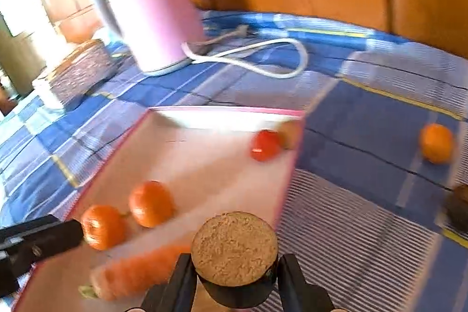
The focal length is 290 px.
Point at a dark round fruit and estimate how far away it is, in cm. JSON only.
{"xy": [464, 203], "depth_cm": 17.6}
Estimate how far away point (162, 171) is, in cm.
29.7
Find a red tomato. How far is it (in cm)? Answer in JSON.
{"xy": [264, 146], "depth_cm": 26.0}
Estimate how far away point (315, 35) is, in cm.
45.1
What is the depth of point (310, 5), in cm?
42.8
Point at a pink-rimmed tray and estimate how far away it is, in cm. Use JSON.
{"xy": [194, 150], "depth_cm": 30.8}
